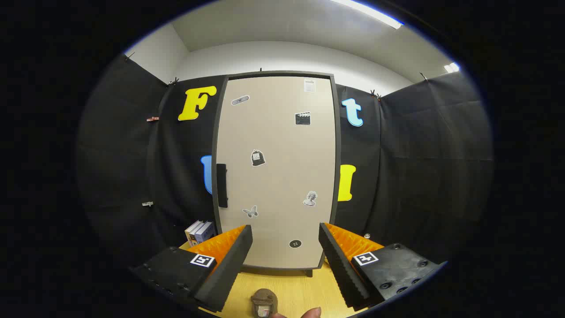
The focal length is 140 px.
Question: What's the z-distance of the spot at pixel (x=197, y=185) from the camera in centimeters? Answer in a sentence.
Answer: The z-distance from the camera to the spot at pixel (x=197, y=185) is 80.2 cm.

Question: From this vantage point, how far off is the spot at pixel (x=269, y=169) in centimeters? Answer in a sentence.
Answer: In this image, the depth of the spot at pixel (x=269, y=169) is roughly 33.1 cm.

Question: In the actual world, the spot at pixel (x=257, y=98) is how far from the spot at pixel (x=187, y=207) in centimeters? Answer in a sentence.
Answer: A straight line from the spot at pixel (x=257, y=98) to the spot at pixel (x=187, y=207) would be 92.6 cm long.

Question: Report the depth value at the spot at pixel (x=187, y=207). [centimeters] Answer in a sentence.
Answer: The range from the camera to the spot at pixel (x=187, y=207) is 79.0 cm.

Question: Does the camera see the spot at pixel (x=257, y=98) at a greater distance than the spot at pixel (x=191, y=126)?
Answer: no

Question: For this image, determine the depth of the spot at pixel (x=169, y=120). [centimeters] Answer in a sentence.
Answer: Relative to the camera, the spot at pixel (x=169, y=120) sits at a depth of 74.5 cm.

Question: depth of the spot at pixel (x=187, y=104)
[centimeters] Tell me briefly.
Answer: The depth of the spot at pixel (x=187, y=104) is 76.0 cm.

